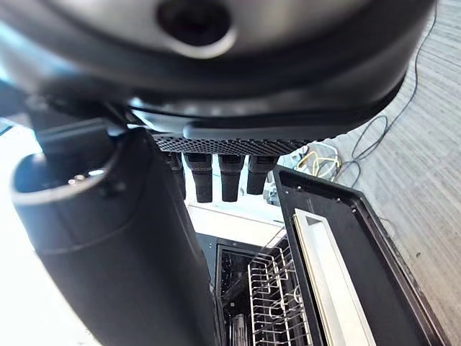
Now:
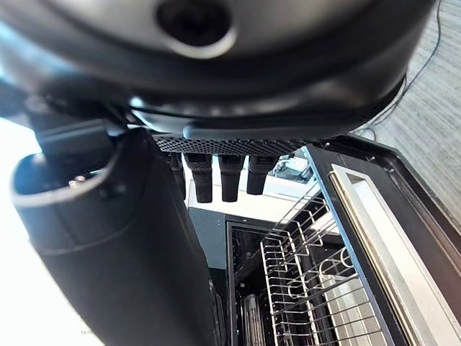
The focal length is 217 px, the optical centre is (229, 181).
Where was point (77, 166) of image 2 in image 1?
on the gripper
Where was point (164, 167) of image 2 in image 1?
on the gripper
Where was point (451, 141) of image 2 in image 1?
[424, 180]
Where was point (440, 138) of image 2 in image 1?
[414, 176]
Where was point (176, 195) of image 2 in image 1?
on the gripper
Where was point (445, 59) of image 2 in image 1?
[420, 106]
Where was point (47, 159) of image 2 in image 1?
on the gripper
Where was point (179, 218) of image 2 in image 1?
on the gripper
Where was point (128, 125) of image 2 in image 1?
on the gripper
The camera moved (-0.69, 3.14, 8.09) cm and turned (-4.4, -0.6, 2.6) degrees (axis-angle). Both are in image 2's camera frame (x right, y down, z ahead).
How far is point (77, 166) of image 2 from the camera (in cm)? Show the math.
In image 1: it moves with the camera, so can't triangulate
Estimated depth ≈ 5.0 cm
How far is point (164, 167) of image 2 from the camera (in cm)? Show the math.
In image 1: it moves with the camera, so can't triangulate
Estimated depth ≈ 6.1 cm
